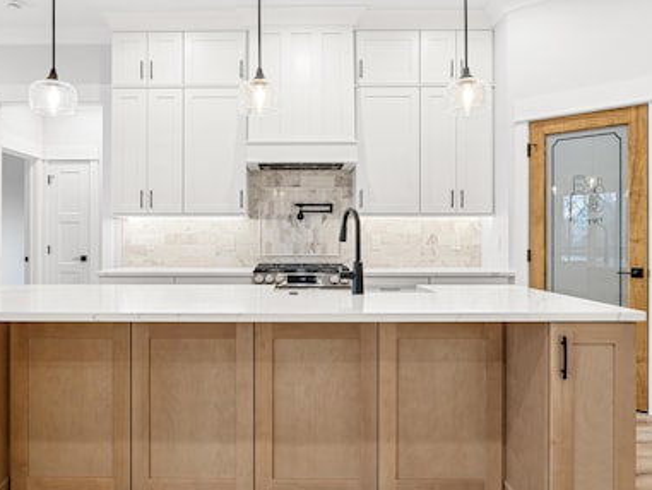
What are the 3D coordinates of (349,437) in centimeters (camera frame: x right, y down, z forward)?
(9, 78, 265)

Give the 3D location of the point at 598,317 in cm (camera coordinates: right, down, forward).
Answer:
(92, 25, 226)

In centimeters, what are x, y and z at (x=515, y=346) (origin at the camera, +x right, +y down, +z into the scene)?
(73, 39, 255)

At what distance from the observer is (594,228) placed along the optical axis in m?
4.58

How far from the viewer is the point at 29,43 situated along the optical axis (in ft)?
18.3

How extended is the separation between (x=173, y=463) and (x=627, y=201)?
340 cm

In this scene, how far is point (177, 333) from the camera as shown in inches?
103

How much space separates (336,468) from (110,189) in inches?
141

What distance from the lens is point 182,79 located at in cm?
528

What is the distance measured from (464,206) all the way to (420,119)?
793mm

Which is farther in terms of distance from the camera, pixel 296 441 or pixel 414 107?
pixel 414 107

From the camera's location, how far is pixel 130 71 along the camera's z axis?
5.28 meters

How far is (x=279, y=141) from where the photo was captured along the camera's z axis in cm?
521

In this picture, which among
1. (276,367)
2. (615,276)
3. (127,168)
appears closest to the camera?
(276,367)

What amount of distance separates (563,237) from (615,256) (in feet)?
1.26

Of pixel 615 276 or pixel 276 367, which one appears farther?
pixel 615 276

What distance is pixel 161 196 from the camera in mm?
5279

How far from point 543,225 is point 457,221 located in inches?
33.9

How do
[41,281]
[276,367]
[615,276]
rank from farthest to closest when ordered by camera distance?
[41,281]
[615,276]
[276,367]

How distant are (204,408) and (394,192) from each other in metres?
3.11

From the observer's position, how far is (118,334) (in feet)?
8.55

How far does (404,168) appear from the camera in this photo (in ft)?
17.5

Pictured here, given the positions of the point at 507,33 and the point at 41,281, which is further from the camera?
the point at 41,281
